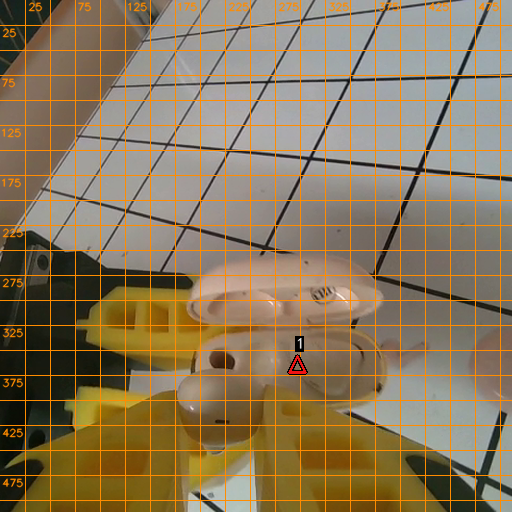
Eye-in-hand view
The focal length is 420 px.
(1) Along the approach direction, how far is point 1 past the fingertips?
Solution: 2.1 centimetres
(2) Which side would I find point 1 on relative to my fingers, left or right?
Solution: right
